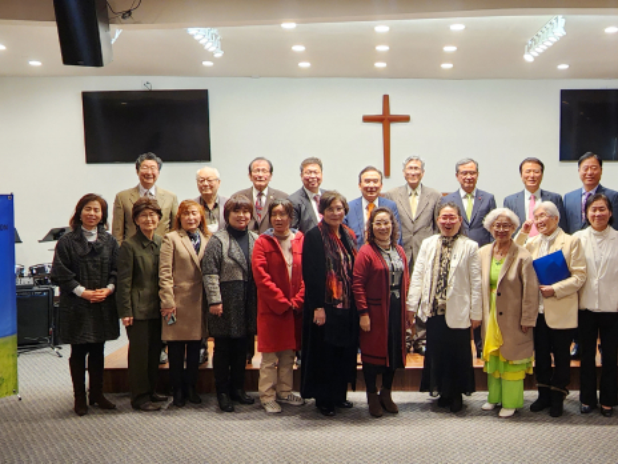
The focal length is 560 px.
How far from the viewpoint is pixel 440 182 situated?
7966 millimetres

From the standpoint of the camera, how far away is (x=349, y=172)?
7987mm

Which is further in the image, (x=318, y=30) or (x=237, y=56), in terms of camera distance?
(x=237, y=56)

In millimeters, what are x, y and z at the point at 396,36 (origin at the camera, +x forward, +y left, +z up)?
(5836, -907, 2027)

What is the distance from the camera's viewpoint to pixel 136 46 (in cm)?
620

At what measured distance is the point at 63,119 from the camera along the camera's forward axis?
7826 mm

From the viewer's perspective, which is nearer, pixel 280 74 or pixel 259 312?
pixel 259 312

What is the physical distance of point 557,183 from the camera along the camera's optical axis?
26.1 feet

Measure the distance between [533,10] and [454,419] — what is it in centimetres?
313

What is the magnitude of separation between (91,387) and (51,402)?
49 centimetres

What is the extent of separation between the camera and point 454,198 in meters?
4.55

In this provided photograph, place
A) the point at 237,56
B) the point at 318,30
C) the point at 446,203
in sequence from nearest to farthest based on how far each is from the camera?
the point at 446,203 → the point at 318,30 → the point at 237,56

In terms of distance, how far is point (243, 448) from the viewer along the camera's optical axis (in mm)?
3280

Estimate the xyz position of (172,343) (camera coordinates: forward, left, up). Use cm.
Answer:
(398, 95, -78)

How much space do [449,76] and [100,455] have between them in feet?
21.1

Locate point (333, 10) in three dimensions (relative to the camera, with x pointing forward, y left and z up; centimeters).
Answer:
(452, -20, 178)

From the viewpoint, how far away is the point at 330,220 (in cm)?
367

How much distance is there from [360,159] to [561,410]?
4.92 metres

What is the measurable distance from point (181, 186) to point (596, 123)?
19.3 feet

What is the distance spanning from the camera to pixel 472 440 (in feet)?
10.9

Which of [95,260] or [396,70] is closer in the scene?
[95,260]

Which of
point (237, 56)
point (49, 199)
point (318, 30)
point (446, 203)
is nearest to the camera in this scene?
point (446, 203)

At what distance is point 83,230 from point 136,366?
100 cm
